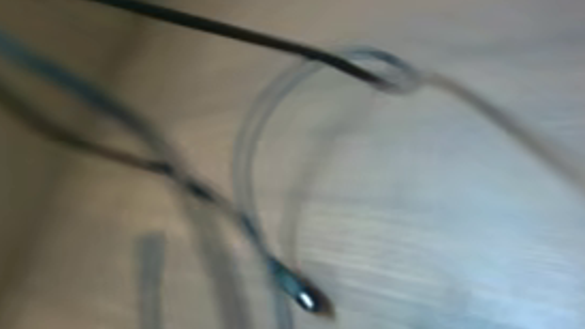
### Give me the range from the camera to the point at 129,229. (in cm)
69.7

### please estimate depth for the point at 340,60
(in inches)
21.3

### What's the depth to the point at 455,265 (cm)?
38.7

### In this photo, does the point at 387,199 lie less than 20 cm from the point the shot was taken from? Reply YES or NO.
NO.

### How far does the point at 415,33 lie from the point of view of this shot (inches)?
19.4

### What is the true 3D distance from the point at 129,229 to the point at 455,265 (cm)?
39.8

